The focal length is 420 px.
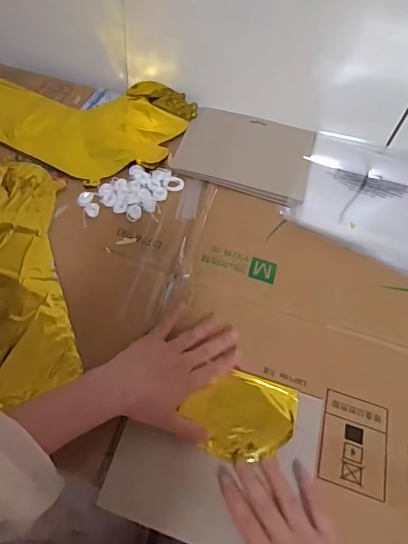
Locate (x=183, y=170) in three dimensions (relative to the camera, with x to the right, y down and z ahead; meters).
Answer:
(-0.033, -0.157, 0.642)

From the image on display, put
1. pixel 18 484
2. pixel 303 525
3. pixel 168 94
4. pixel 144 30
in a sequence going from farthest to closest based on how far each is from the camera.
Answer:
pixel 168 94, pixel 144 30, pixel 303 525, pixel 18 484

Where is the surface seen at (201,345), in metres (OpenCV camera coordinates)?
(-0.004, 0.080, 0.492)

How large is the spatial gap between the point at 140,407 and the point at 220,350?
0.376ft

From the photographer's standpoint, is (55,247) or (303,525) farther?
(55,247)

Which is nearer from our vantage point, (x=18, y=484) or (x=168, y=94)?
(x=18, y=484)

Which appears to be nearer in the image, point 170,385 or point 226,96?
point 170,385

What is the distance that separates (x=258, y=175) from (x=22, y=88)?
0.468m

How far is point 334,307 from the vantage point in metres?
0.556

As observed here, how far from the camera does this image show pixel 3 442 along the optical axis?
1.192ft

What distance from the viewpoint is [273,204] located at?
2.053ft

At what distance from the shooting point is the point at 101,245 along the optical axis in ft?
1.849

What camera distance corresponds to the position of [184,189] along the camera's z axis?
2.053ft

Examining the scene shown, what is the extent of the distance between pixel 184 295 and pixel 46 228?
211 mm

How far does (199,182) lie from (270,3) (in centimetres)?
28.3

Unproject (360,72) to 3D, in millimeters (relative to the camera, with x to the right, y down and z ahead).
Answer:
(246, -315, 658)

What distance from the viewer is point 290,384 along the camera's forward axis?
500mm

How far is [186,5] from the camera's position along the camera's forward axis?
1.986 ft

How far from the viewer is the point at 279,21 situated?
0.616 metres

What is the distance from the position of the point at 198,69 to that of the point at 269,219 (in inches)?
11.64

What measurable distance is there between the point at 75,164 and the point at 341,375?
0.466 meters

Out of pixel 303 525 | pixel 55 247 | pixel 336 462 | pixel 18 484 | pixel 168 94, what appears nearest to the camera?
pixel 18 484

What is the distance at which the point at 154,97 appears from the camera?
28.16 inches
